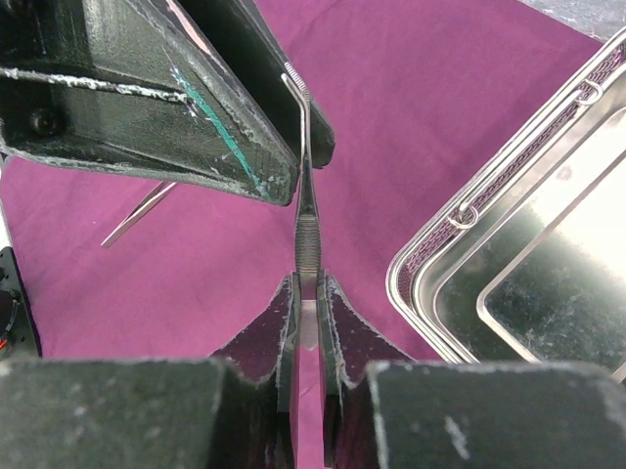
Query: Work out how far the spot at pixel (18, 351) is from the camera's viewpoint. Use cm. Leave out the unit.
Result: 47.7
Query: distance camera the spot at pixel (430, 242)
Use cm. Leave out the unit.
Result: 27.5
Query: What's the z-distance of the spot at pixel (110, 162) from the camera? Use cm. Leave out the unit.
Result: 11.9
Query: Please report the distance between the lens and the spot at pixel (545, 59). Use cm. Leave out the unit.
Result: 35.4
Query: What's the camera's distance to the spot at pixel (521, 147)? Use cm. Leave out the unit.
Result: 26.6
Query: What depth does the camera see the spot at pixel (516, 244) at? Use cm. Leave out the unit.
Result: 30.6
Query: From this vantage point, how far off is the spot at pixel (613, 296)? Use cm. Leave out the unit.
Result: 27.2
Query: Q: distance between the spot at pixel (545, 59) and the spot at pixel (430, 242)? Use cm. Leave out the unit.
Result: 21.0
